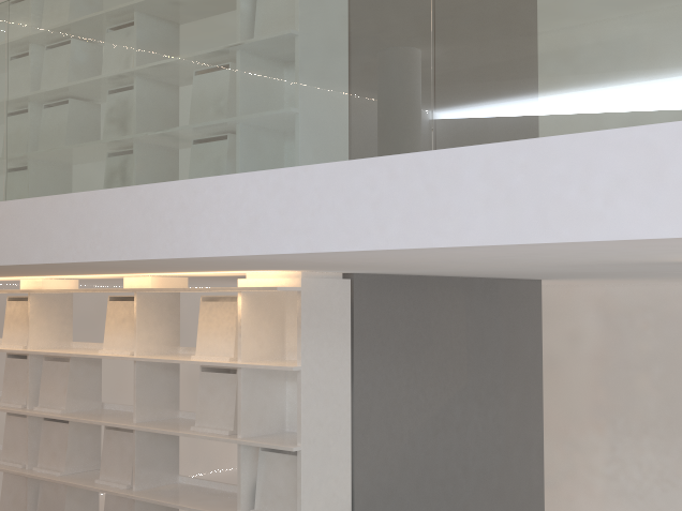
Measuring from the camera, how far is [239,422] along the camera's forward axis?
4.14 metres

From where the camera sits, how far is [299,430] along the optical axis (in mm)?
3934

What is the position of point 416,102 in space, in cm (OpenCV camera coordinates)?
(18, -37, 234)

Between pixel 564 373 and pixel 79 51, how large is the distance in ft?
17.9

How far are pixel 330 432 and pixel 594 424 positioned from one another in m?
4.00

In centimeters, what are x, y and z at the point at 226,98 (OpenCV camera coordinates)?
(-33, -46, 273)

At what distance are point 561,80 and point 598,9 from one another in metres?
0.17

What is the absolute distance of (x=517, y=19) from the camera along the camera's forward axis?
218 centimetres

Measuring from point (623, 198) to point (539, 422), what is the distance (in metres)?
3.96

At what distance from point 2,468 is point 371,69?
12.2ft

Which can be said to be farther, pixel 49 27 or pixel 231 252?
pixel 49 27

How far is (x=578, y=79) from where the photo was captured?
2.09m

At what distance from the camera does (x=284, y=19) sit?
2.61 meters

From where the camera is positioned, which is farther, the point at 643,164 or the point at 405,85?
the point at 405,85

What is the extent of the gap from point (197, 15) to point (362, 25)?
62 cm

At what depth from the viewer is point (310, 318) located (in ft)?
13.1

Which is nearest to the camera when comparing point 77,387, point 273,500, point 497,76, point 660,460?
point 497,76

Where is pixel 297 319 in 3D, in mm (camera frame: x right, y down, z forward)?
(-182, 268, 3962)

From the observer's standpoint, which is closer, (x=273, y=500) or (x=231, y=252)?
(x=231, y=252)

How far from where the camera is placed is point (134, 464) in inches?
181

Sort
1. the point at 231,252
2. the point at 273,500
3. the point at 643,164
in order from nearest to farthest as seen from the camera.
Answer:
the point at 643,164, the point at 231,252, the point at 273,500

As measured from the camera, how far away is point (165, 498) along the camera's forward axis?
14.5 feet

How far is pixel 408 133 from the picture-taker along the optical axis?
235 cm
